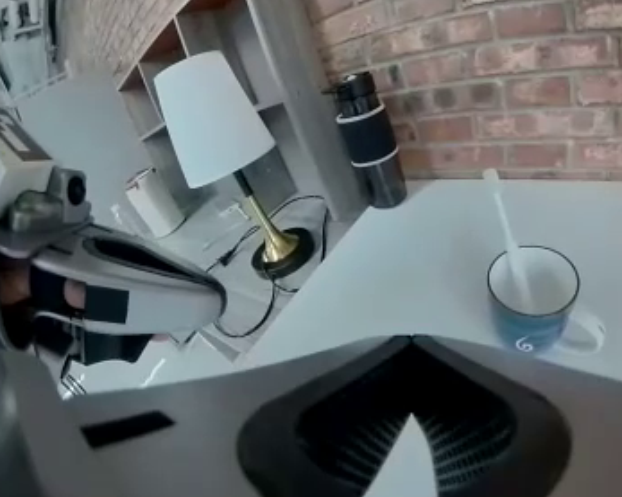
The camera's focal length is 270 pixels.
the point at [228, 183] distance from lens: 104.2 centimetres.
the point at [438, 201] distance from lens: 46.0 centimetres.
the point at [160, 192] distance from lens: 100.3 centimetres.
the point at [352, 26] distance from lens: 41.6 centimetres.
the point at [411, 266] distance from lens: 37.7 centimetres.
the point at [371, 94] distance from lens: 39.9 centimetres.
